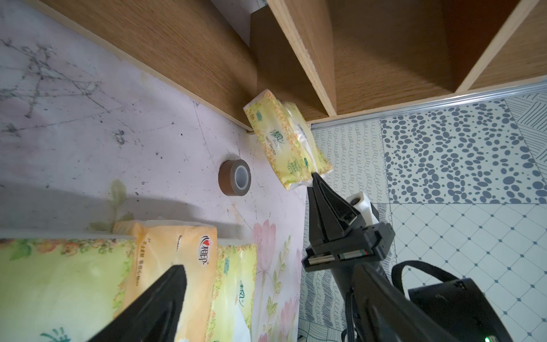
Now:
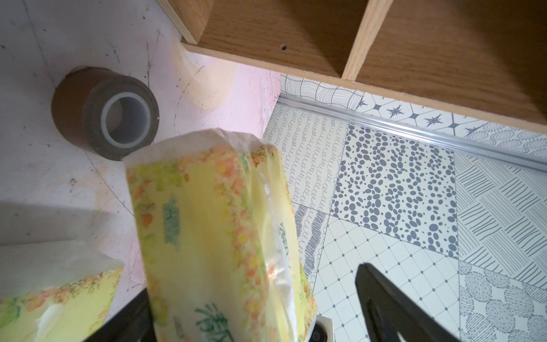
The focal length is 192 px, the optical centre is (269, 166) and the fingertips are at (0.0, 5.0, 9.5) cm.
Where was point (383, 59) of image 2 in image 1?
[347, 98]
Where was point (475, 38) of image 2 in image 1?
[392, 66]
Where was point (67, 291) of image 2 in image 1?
[243, 247]
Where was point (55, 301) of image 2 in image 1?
[242, 249]
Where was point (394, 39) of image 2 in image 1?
[349, 86]
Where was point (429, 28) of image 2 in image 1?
[366, 72]
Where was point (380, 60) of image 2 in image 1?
[346, 99]
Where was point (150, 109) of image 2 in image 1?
[247, 169]
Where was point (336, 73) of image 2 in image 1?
[326, 115]
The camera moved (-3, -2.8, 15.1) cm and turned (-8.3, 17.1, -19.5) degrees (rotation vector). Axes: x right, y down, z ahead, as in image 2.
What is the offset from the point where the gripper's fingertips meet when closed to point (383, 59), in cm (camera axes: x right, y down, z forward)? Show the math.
Match in image 1: (347, 98)
Lens distortion: small
Without the rotation = (347, 98) rotated by (8.3, -17.1, 19.5) degrees = (311, 93)
Shift in x = 311 - 383 = -72 px
Pixels from centre = 311 - 269 = 42 px
Depth = (focal length · move right - pixels from centre · move ahead) / shift = (192 · (-3) - 42 · 15.1) / (-72) = (-576 - 634.2) / (-72) = -1210.2 / (-72) = 16.8 cm
Right of the camera ≈ 10.0 cm
Down from the camera ≈ -8.8 cm
Offset = (right, down, depth) - fingertips = (10.0, -8.8, 16.8) - (0.0, 5.0, 9.5) = (10.0, -13.8, 7.3) cm
If I closed now, would that point be between the fingertips? no
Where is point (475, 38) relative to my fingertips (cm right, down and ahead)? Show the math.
Match in image 1: (392, 66)
Lens distortion: small
Without the rotation = (392, 66) rotated by (8.3, -17.1, 19.5) degrees = (355, 82)
Shift in x = 355 - 475 = -120 px
Pixels from centre = 355 - 269 = 86 px
Depth = (focal length · move right - pixels from centre · move ahead) / shift = (192 · (-3) - 86 · 15.1) / (-120) = (-576 - 1298.6) / (-120) = -1874.6 / (-120) = 15.6 cm
Right of the camera ≈ 16.8 cm
Down from the camera ≈ -9.7 cm
Offset = (right, down, depth) - fingertips = (16.8, -9.7, 15.6) - (0.0, 5.0, 9.5) = (16.8, -14.7, 6.1) cm
If I closed now, would that point be between the fingertips? no
